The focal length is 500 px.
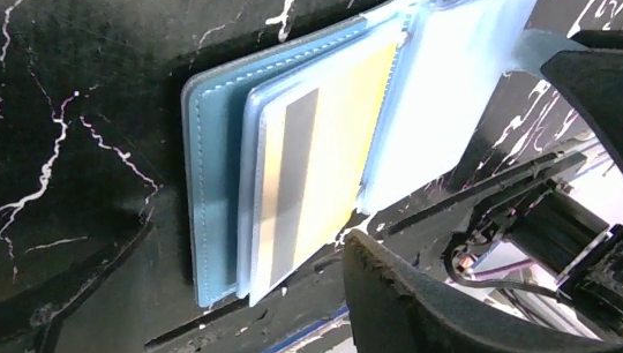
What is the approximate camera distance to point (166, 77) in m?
0.11

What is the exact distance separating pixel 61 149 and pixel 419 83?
12.0 centimetres

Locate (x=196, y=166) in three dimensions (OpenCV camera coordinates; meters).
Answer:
(-0.031, -0.003, 0.131)

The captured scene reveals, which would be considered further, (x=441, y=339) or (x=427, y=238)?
(x=427, y=238)

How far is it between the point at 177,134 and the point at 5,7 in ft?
0.18

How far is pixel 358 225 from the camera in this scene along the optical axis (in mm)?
254

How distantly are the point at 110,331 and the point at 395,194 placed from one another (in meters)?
0.15

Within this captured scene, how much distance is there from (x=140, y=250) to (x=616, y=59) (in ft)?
0.59

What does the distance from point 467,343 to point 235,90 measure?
0.263 ft

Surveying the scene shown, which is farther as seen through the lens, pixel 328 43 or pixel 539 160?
pixel 539 160

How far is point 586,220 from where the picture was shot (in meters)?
0.43

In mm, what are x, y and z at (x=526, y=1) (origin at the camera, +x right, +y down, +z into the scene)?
(79, -65, 194)

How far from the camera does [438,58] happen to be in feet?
0.58

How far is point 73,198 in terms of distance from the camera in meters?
0.12

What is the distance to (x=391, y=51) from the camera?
0.522 ft

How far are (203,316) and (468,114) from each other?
5.73 inches

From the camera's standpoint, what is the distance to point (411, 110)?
0.19 metres

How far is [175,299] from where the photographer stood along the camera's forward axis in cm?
18.3

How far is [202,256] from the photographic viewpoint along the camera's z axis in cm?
16.1

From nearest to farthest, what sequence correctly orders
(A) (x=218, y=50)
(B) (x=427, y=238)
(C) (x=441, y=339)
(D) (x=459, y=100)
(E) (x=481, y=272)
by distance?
(C) (x=441, y=339) < (A) (x=218, y=50) < (D) (x=459, y=100) < (B) (x=427, y=238) < (E) (x=481, y=272)

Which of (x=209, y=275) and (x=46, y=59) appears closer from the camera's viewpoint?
(x=46, y=59)

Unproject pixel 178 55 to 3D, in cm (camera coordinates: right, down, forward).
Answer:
(-3.1, -2.8, 11.2)

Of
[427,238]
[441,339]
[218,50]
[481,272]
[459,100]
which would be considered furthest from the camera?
[481,272]
